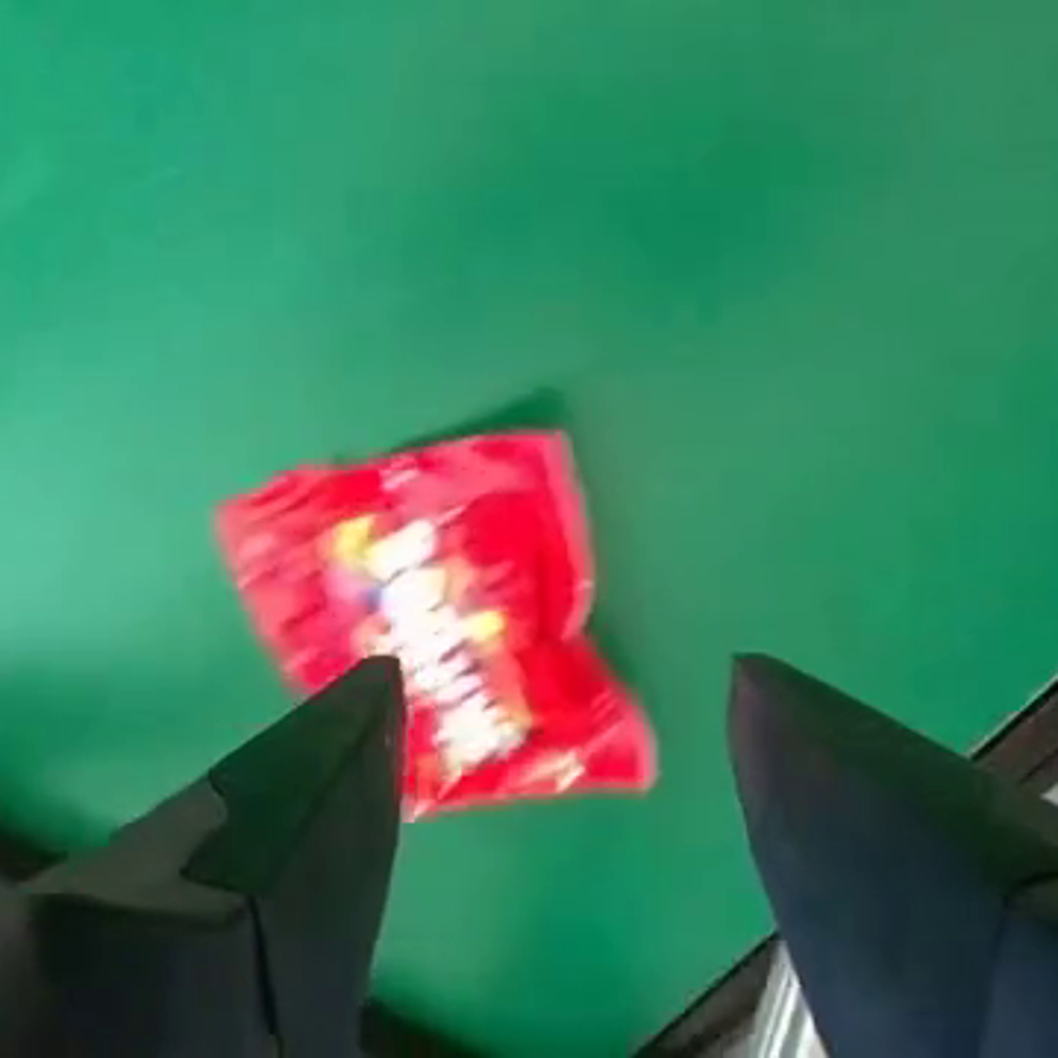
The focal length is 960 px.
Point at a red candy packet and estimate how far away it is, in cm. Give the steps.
Location: (409, 556)
Edge pixels: (289, 681), (591, 594)
Size in pixels = √((591 - 289)² + (681 - 594)²) = 314 px
Actual size ≈ 6.6 cm
Distance = focal length × actual size / size in pixels = 960 × 6.6 / 314 = 20.2 cm
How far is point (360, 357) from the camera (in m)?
0.184
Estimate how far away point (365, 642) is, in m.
0.193
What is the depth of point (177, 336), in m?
0.184
